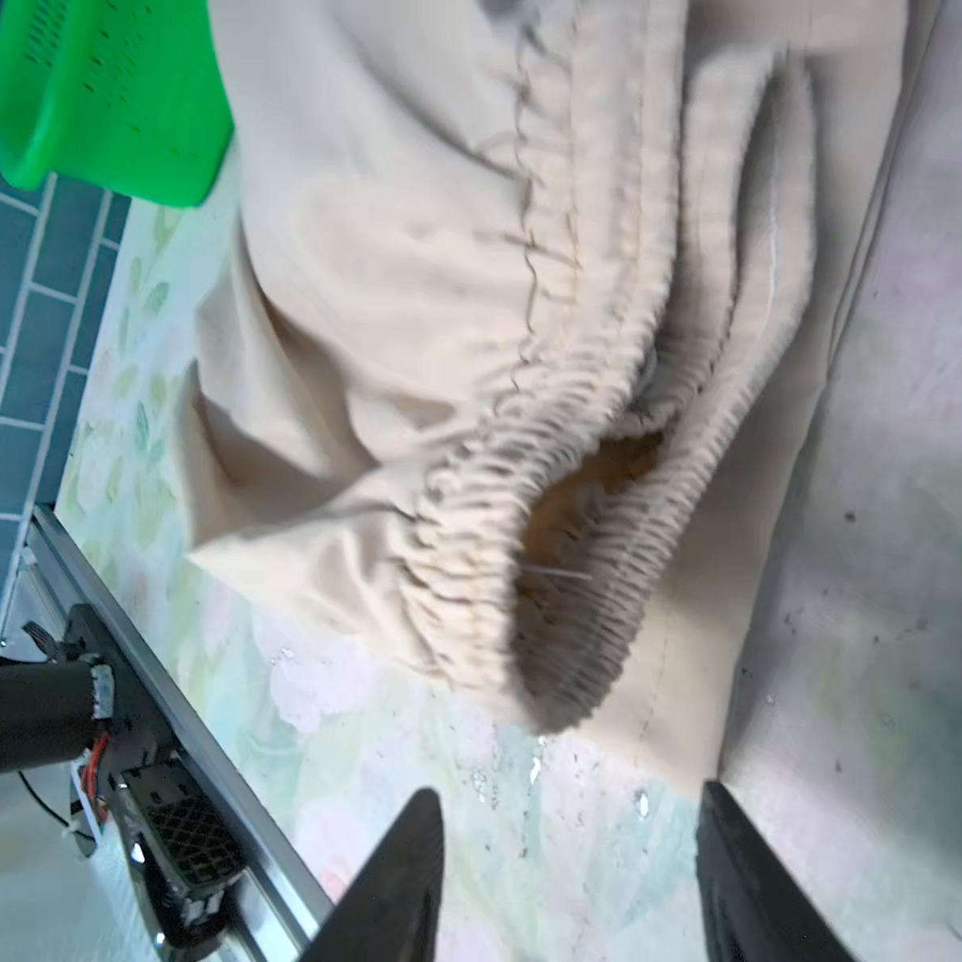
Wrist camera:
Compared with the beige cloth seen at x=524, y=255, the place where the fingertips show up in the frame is lower.
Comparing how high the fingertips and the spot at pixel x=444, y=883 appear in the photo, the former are higher.
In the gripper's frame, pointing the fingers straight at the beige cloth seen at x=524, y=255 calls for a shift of 0.007 m left and 0.076 m up.
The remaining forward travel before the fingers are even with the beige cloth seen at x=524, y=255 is 0.091 m.
